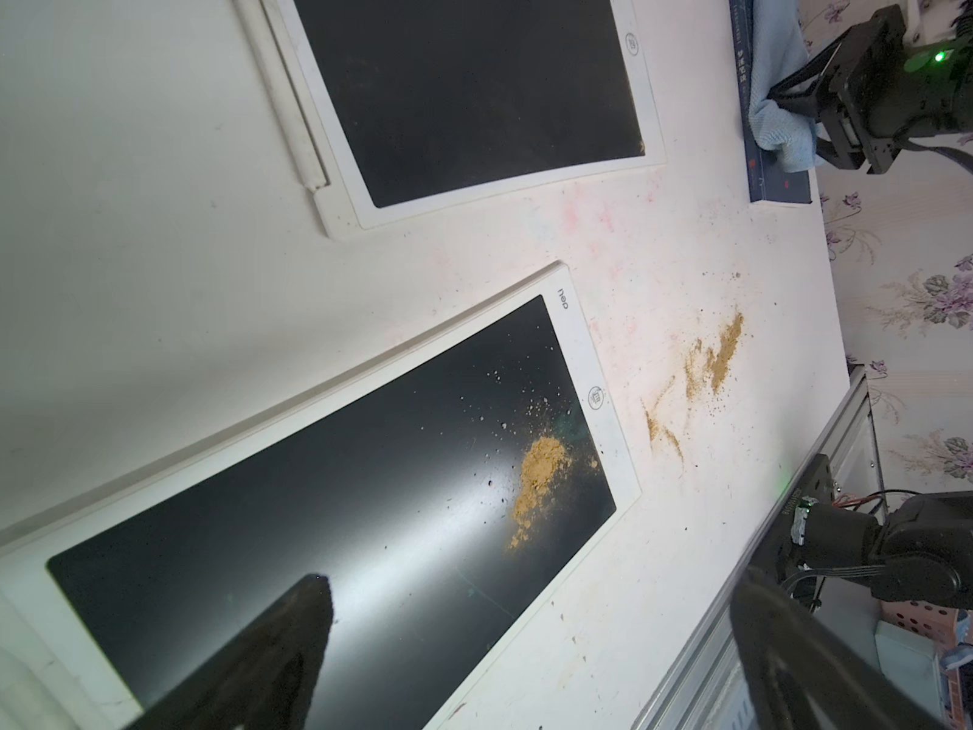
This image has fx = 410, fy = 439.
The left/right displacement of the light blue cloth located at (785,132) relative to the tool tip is 23.4cm to the right.
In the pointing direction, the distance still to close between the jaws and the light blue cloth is 36.3cm.
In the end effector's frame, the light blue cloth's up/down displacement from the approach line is 9.3cm up.
